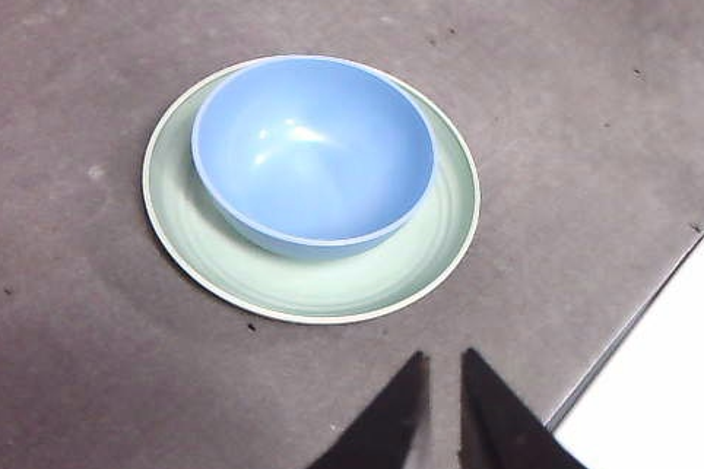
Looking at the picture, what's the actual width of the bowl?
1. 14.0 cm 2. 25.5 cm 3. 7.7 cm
1
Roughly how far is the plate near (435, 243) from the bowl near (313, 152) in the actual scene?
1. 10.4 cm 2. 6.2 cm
1
